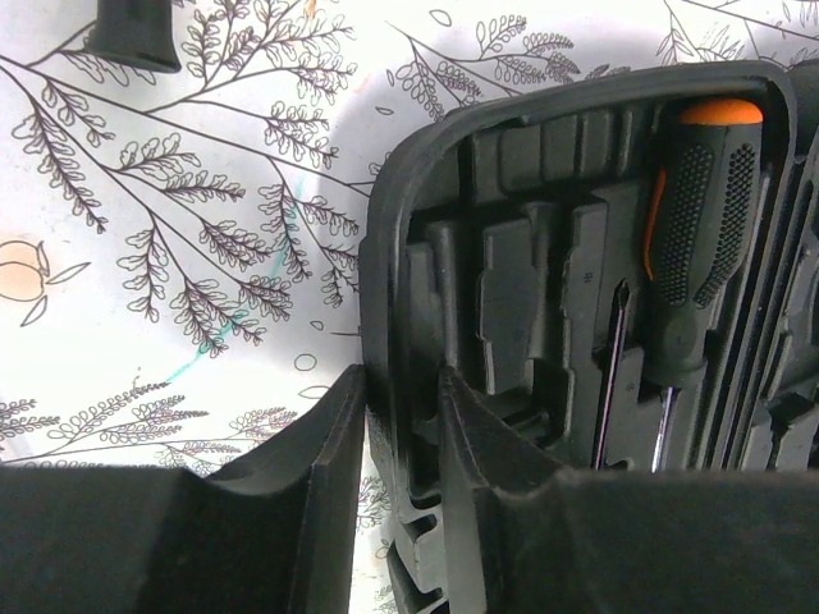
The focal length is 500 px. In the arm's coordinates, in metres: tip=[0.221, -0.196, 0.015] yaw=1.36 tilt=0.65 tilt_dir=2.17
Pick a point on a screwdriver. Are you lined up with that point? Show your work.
Screwdriver: pixel (704, 198)
Spot straight below the gripper: (400, 376)
Error right in the image ~ 0.091 m
Error up in the image ~ 0.049 m
Image right, in the arm's axes = (cos(yaw), sin(yaw)) = (cos(1.36), sin(1.36)) = (0.209, 0.978)
Image up, in the arm's axes = (-sin(yaw), cos(yaw)) = (-0.978, 0.209)
Move = error right * image right + error up * image up = 0.091 * (0.209, 0.978) + 0.049 * (-0.978, 0.209) = (-0.029, 0.099) m
Goal = tip + move = (0.221, -0.196) + (-0.029, 0.099) = (0.192, -0.097) m
Distance to move = sqrt((-0.029)**2 + 0.099**2) = 0.103 m
Lined up (within 0.02 m)? 0.103 >= 0.02, so no
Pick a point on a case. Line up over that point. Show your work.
Case: pixel (502, 243)
Spot straight below the gripper: (400, 376)
Error right in the image ~ 0.020 m
Error up in the image ~ 0.043 m
Image right, in the arm's axes = (cos(yaw), sin(yaw)) = (cos(1.36), sin(1.36)) = (0.209, 0.978)
Image up, in the arm's axes = (-sin(yaw), cos(yaw)) = (-0.978, 0.209)
Move = error right * image right + error up * image up = 0.020 * (0.209, 0.978) + 0.043 * (-0.978, 0.209) = (-0.038, 0.029) m
Goal = tip + move = (0.221, -0.196) + (-0.038, 0.029) = (0.183, -0.167) m
Distance to move = sqrt((-0.038)**2 + 0.029**2) = 0.048 m
Lined up before moving (within 0.02 m)? 0.048 >= 0.02, so no
